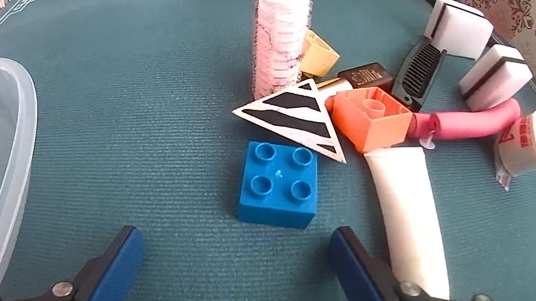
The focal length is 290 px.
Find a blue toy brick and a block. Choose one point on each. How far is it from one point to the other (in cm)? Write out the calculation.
Blue toy brick: at (278, 182), depth ≈ 11.3 cm
Block: at (457, 29), depth ≈ 17.2 cm
Offset in the image plane ≈ 20.8 cm
Depth offset = 17.2 − 11.3 = 5.9 cm
Total distance = √(offset in the image plane² + depth offset²) = √(20.8² + 5.9²) = 21.6 cm
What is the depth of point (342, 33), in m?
0.21
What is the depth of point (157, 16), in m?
0.22
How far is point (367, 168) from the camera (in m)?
0.14
